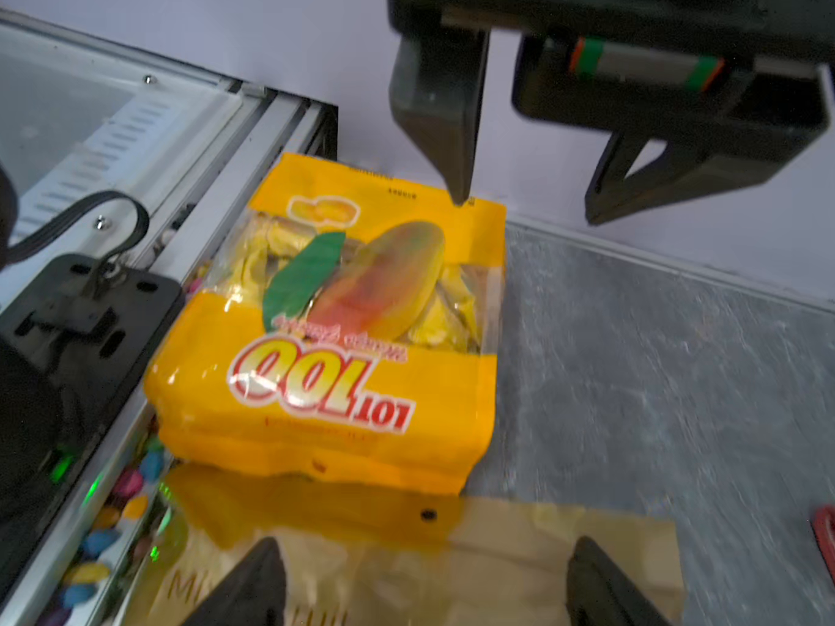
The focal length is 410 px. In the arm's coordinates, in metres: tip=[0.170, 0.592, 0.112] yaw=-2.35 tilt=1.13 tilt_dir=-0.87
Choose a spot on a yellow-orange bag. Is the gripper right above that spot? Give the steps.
Yellow-orange bag: at (341, 354)
Where the gripper would land: (388, 600)
Error right in the image ≈ -0.027 m
Error up in the image ≈ 0.076 m
Image right, in the arm's axes = (cos(yaw), sin(yaw)) = (cos(-2.35), sin(-2.35)) = (-0.703, -0.711)
Image up, in the arm's axes = (-sin(yaw), cos(yaw)) = (0.711, -0.703)
Move = error right · image right + error up · image up = -0.027 · (-0.703, -0.711) + 0.076 · (0.711, -0.703) = (0.073, -0.034) m
Goal = tip + move = (0.170, 0.592) + (0.073, -0.034) = (0.243, 0.558) m
Length of the move = √(0.073² + (-0.034)²) = 0.081 m
Lined up (within 0.02 m)? 0.081 ≥ 0.02, so no
